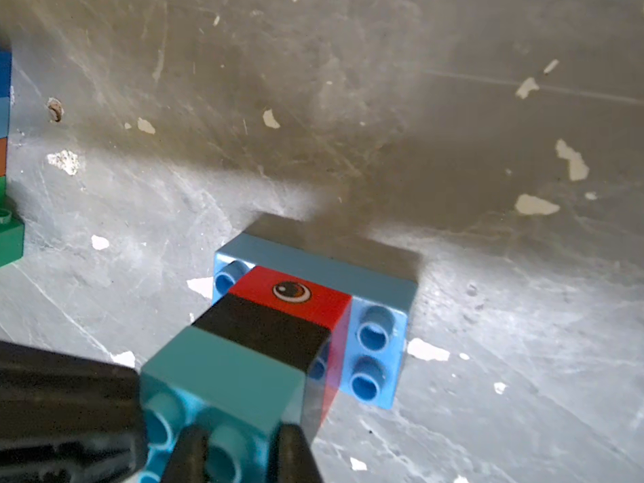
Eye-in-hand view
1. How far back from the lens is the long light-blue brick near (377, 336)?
Depth: 5.3 in.
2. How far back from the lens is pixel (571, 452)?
Depth: 5.9 in.
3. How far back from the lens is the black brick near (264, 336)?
Depth: 4.3 in.
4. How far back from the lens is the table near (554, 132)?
Depth: 4.8 in.
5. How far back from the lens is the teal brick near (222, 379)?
Depth: 3.7 in.
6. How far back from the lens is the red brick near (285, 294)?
Depth: 4.9 in.
